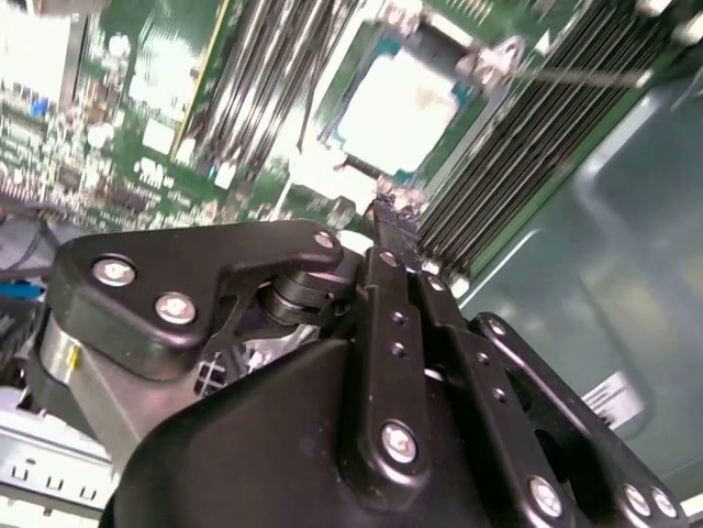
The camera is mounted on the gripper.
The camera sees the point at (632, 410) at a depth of 13.9 centimetres.
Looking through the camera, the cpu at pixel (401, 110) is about 19.3 centimetres away.
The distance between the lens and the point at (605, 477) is 8.1 centimetres.
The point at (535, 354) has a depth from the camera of 11.3 centimetres.
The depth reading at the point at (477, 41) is 18.2 centimetres.
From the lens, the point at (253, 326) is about 10.6 centimetres away.
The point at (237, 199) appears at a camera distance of 23.1 centimetres.
